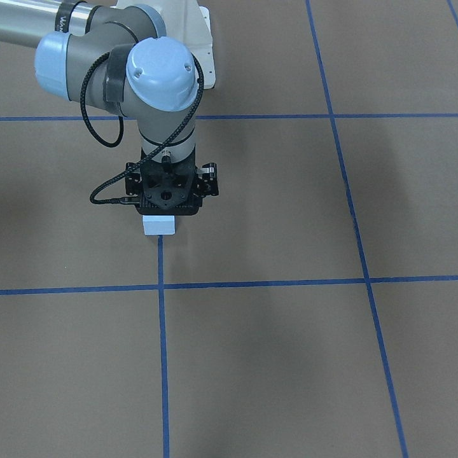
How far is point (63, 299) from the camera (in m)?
0.812
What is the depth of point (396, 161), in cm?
97.5
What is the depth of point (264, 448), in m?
0.727
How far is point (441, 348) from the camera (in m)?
0.809
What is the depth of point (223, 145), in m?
0.974
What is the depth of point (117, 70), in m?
0.495
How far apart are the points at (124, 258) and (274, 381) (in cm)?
35.7
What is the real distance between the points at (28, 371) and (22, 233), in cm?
26.6
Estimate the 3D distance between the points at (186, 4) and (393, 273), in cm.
71.6
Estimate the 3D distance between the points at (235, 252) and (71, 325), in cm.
33.9
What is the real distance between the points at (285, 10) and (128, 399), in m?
1.025
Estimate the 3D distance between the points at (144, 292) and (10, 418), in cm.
30.3
